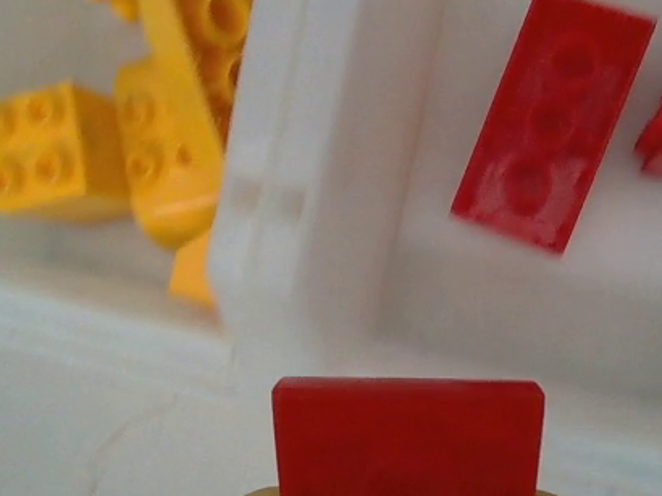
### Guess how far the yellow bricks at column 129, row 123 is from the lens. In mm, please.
196 mm.

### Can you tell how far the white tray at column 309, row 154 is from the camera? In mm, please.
123 mm.

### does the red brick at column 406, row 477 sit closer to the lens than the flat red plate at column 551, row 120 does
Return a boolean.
True

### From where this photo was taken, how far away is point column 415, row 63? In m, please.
0.170 m.

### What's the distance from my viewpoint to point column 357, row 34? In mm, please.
124 mm.

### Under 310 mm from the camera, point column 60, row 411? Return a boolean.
True

